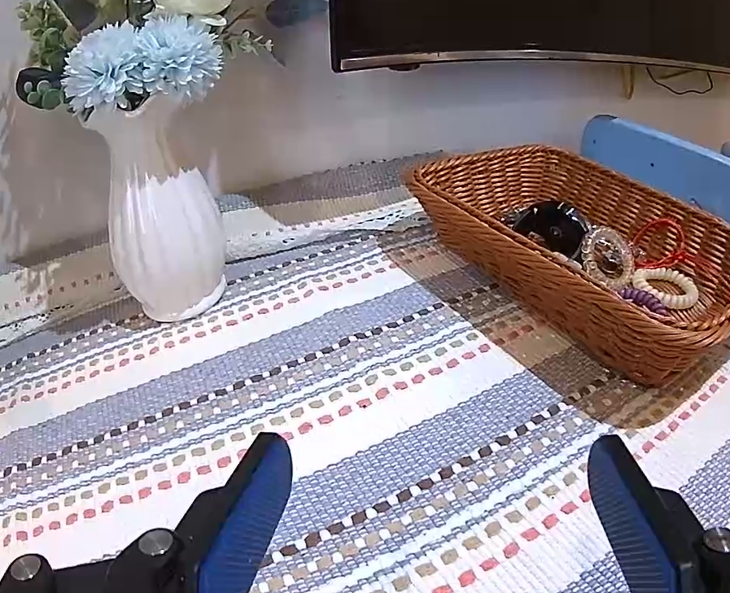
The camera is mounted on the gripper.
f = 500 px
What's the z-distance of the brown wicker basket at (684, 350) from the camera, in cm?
~22.5 centimeters
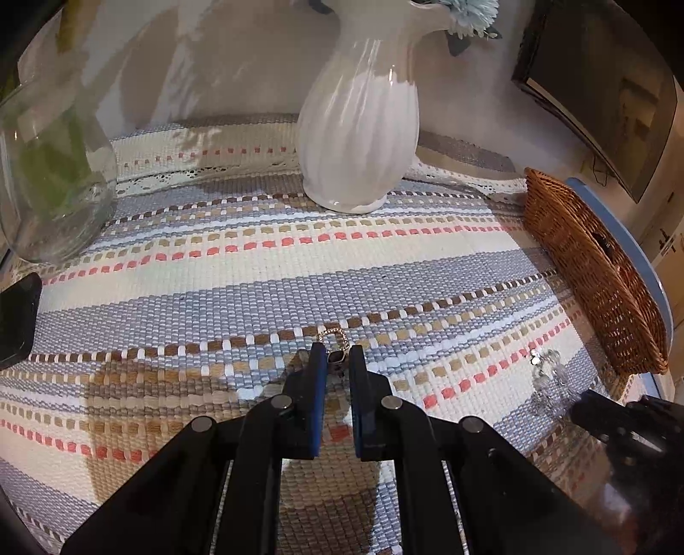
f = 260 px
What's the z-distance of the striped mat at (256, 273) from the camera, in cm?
~15.6 centimeters
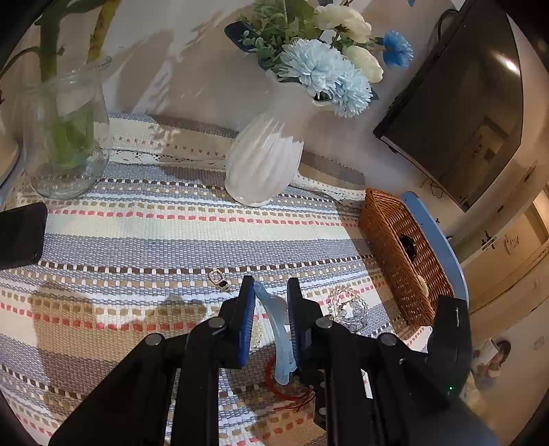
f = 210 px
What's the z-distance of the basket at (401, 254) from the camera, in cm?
~28.6 centimeters
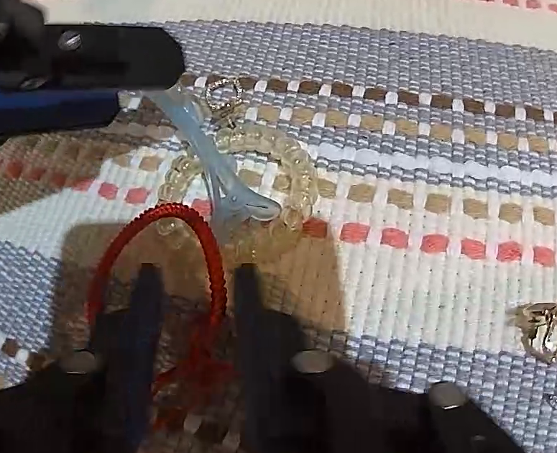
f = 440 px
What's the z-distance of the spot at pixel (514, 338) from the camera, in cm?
~11.7 centimeters
